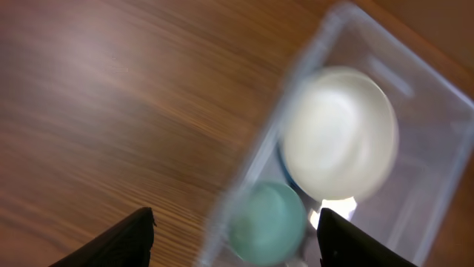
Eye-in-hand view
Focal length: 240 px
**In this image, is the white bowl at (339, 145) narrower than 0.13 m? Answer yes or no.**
no

